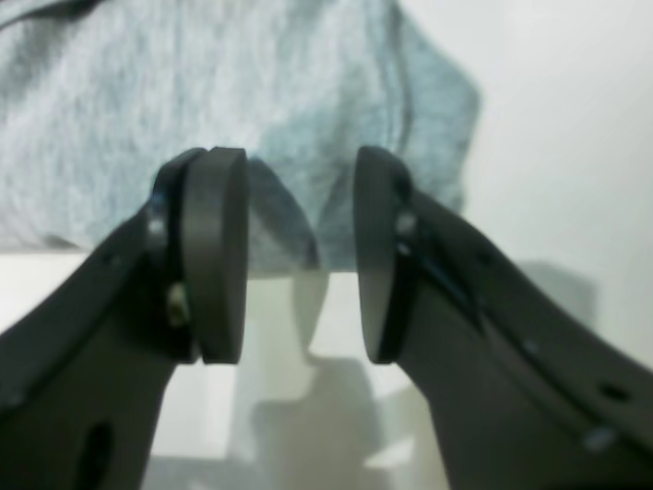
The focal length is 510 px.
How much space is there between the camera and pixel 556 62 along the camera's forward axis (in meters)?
0.119

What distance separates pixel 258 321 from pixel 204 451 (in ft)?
0.131

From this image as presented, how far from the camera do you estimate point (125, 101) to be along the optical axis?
123 mm

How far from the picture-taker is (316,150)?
0.117 meters

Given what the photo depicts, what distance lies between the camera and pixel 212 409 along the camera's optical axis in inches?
5.46

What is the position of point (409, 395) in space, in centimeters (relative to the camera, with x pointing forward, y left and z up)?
(13.6, -2.2, -3.9)

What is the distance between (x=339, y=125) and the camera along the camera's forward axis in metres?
0.116

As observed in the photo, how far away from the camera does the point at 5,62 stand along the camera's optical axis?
0.123 metres

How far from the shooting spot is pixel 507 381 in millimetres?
63

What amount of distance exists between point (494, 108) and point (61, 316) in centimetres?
10.3

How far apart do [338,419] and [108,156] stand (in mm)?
90

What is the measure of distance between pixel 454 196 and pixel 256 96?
0.054 meters

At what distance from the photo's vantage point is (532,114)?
122 millimetres

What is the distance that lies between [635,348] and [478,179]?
5.8 cm

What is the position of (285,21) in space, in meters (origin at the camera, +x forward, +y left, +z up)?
(0.115, 0.010, 0.052)

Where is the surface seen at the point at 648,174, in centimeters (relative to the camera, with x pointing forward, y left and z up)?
(12.2, -7.8, 1.7)

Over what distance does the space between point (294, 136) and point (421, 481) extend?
0.097 m

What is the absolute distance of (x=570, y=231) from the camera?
12.6 centimetres
